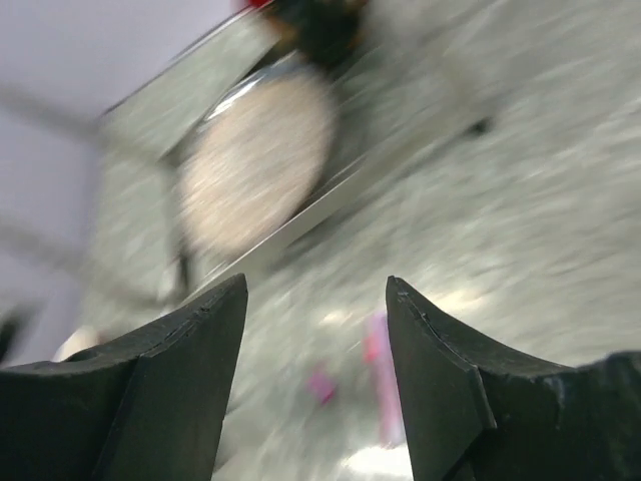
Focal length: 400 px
How far into the scene is the surface at (x=51, y=109), counting from the camera (inches)?
Answer:
Roughly 32.5 inches.
What distance is the surface at (x=386, y=221) from the camera at (inches)?
Answer:
That's 16.6 inches.
Kindly provide the distance between the surface at (x=128, y=148) and the surface at (x=74, y=293). Use inches.
Answer:
Looks like 11.9 inches.
Which one is less deep in the scene, the surface at (x=74, y=293) or the surface at (x=619, y=348)?
Answer:
Looks like the surface at (x=619, y=348).
Of the surface at (x=322, y=465) and the surface at (x=128, y=148), which is a longer way from the camera?
Answer:
The surface at (x=128, y=148) is more distant.
does the surface at (x=340, y=149) sit further than 40 inches away from the lens
Return a boolean.
Answer:
false
